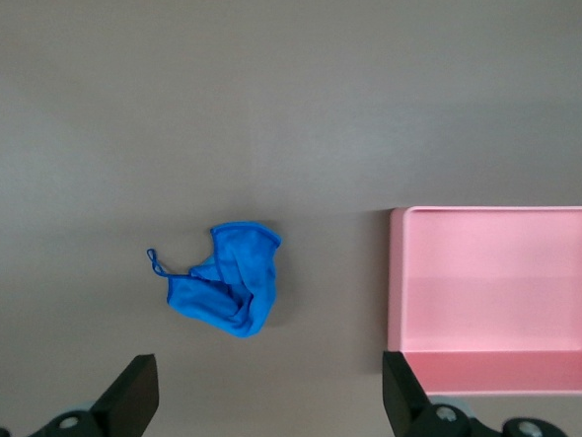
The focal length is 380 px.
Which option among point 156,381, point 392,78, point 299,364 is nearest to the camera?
point 156,381

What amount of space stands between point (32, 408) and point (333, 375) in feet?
1.550

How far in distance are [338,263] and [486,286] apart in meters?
0.223

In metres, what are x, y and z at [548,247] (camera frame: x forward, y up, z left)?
(0.553, -0.042, -0.380)

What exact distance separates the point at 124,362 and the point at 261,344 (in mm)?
213

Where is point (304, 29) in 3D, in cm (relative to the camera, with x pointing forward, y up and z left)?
(53.2, 26.5, -1.9)

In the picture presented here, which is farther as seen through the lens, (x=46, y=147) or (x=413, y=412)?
(x=46, y=147)

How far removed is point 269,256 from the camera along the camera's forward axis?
1.779 ft

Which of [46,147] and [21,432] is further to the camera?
[21,432]

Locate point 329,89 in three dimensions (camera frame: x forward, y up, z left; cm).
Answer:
(54.0, 18.3, -5.5)

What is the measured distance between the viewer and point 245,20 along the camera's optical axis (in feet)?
1.745

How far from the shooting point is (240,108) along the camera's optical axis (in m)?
0.544

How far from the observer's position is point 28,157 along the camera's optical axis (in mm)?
554

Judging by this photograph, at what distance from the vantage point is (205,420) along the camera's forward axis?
59.2 cm

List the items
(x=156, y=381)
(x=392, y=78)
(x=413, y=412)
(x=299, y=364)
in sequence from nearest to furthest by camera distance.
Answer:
(x=413, y=412)
(x=156, y=381)
(x=392, y=78)
(x=299, y=364)

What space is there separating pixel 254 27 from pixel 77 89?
26.8cm

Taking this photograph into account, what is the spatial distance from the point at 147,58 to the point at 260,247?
310mm

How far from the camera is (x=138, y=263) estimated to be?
569mm

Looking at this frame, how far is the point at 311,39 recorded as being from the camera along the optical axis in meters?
0.533

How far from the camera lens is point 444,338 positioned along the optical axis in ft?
1.876

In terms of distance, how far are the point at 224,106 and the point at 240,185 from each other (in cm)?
11.5

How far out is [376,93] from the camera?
0.539 m
